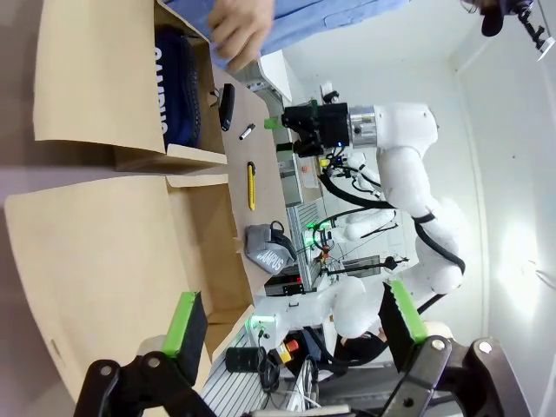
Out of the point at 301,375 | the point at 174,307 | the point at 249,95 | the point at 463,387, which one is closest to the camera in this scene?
the point at 463,387

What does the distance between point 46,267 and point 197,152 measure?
0.275 metres

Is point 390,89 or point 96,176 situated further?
point 390,89

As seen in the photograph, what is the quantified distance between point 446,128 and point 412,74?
2.432 ft

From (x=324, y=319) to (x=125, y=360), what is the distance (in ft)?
2.794

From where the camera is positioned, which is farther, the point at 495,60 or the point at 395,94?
the point at 395,94

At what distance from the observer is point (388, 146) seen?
1.902 ft

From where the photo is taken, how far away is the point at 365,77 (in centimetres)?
340.5

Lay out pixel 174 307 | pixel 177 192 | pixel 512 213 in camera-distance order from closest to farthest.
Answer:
pixel 174 307, pixel 177 192, pixel 512 213

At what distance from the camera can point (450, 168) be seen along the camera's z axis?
3.166 m

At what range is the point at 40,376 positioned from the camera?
21.2 centimetres

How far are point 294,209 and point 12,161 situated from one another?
1.933 meters

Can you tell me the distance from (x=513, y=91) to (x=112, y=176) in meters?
2.838

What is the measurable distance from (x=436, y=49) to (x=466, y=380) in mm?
3712

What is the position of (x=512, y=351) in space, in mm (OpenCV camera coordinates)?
(2463, 1454, 2424)

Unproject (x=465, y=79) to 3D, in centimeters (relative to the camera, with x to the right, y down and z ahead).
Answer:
(202.1, -144.2, 276.7)

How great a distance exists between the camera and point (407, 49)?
2.891 m

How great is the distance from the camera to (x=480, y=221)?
3067 mm

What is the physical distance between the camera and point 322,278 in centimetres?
254.8

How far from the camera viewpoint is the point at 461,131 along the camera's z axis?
10.056 ft

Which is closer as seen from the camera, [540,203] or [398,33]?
[540,203]

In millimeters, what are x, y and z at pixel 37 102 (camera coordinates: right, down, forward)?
(-184, -85, 180)

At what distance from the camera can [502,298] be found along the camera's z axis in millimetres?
2689
